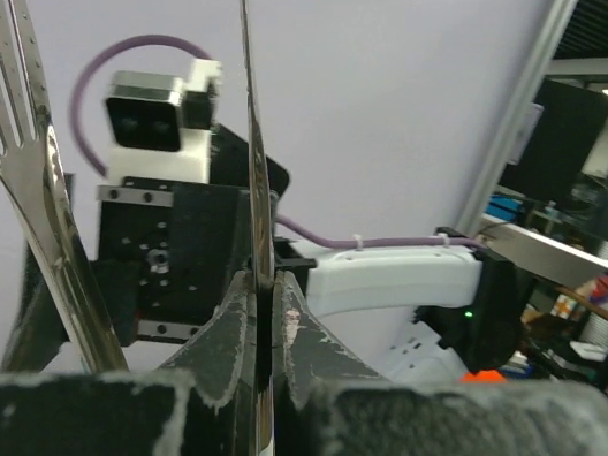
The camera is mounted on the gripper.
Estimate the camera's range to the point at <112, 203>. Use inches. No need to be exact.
11
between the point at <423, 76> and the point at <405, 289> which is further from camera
point at <423, 76>
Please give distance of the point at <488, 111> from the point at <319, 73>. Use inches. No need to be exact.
11
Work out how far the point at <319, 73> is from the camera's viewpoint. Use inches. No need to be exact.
28
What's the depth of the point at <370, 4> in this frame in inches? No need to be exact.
28
